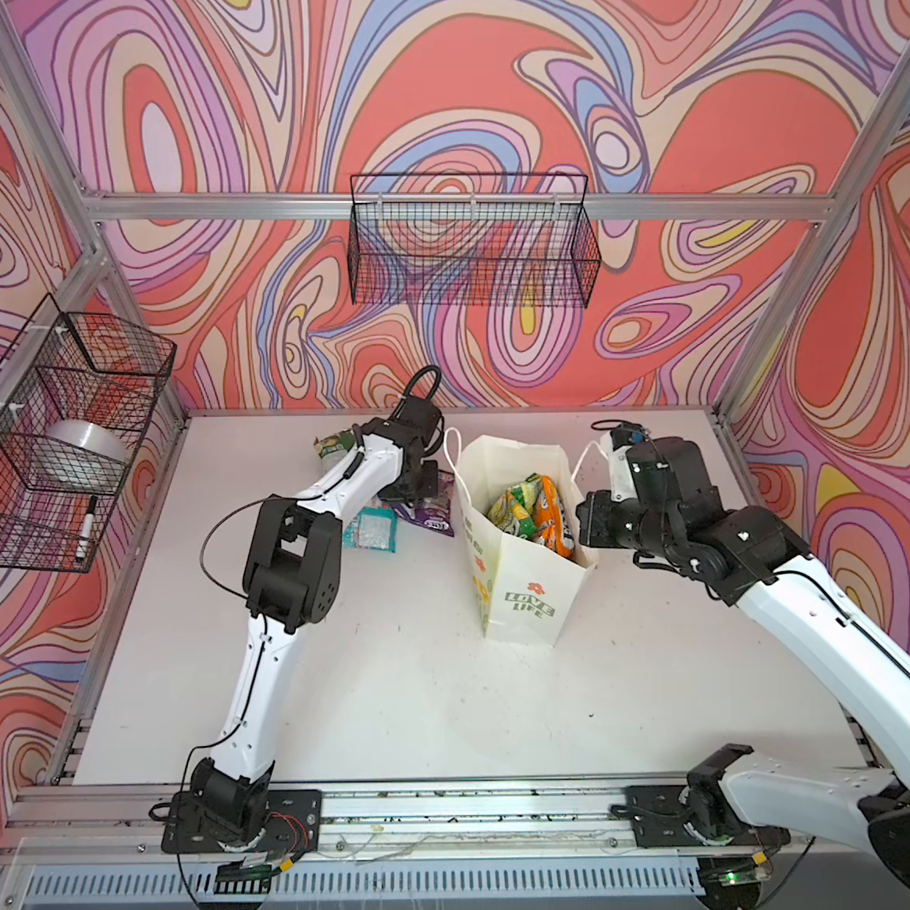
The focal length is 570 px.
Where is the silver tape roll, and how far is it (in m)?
(90, 441), 0.747 m
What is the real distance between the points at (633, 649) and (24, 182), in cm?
114.0
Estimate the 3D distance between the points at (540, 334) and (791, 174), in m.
0.469
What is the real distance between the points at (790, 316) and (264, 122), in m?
0.976
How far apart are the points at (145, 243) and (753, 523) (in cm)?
100.2
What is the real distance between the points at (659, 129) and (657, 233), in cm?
17.1
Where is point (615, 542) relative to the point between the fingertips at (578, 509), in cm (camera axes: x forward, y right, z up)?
-9.8, 1.7, -3.2
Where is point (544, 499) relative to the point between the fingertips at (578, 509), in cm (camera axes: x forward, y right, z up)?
10.7, -2.4, 0.8
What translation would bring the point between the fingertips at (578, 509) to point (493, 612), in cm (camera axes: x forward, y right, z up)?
8.3, -10.4, -15.9
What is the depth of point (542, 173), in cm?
91.6
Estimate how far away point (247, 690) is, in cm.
63.5
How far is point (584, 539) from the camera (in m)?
0.666
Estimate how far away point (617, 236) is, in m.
1.000
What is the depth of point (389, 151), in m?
0.889
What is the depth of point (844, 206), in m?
0.912
